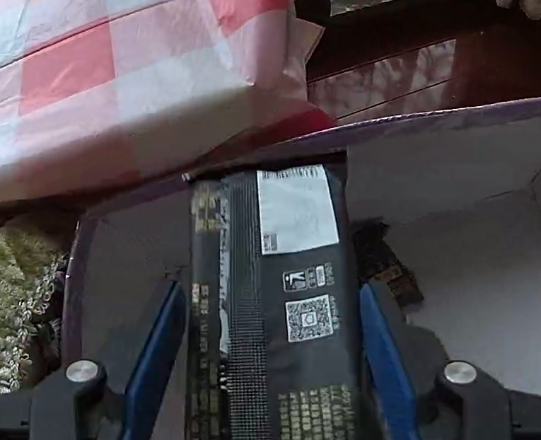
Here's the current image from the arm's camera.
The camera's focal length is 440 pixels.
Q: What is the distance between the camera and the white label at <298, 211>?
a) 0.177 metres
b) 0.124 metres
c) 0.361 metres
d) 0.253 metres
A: b) 0.124 metres
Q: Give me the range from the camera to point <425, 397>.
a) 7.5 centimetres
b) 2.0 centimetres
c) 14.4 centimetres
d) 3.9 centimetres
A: a) 7.5 centimetres
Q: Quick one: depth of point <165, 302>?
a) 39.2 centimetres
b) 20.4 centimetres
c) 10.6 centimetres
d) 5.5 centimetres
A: c) 10.6 centimetres
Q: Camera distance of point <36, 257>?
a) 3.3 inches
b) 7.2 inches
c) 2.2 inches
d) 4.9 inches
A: b) 7.2 inches
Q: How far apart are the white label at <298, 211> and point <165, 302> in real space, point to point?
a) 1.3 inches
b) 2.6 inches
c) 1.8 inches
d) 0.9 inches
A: c) 1.8 inches
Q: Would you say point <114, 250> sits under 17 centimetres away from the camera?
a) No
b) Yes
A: a) No
